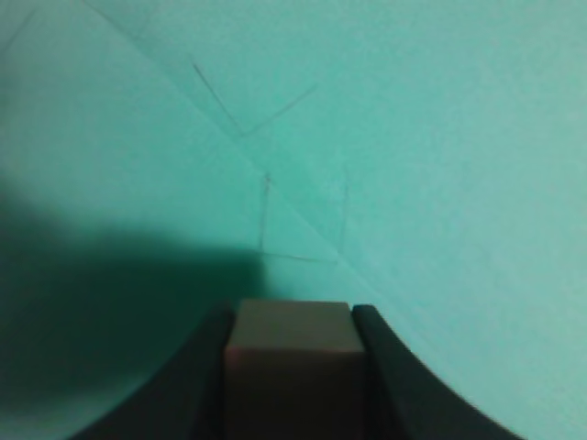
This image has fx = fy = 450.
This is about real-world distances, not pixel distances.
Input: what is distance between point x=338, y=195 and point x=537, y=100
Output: 77 mm
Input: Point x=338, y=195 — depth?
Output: 163 mm
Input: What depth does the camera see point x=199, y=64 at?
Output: 154 mm
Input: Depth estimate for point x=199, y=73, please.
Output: 155 mm
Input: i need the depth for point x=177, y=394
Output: 76 mm
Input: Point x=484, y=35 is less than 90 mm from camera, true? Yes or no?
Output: No
